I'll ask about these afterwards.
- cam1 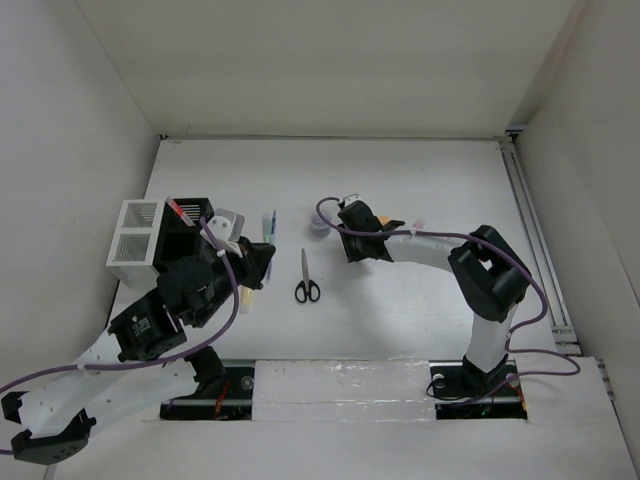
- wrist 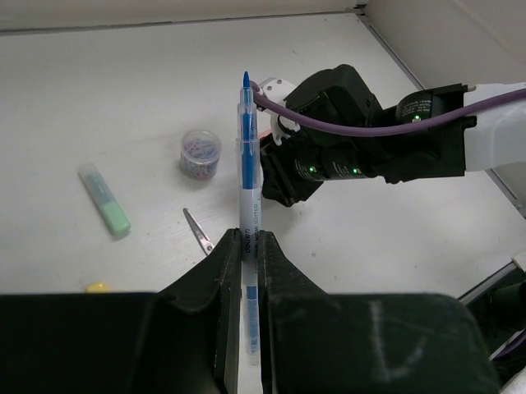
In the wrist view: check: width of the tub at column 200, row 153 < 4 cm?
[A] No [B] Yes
A
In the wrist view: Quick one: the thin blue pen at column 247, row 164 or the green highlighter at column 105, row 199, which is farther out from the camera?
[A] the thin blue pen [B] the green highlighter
B
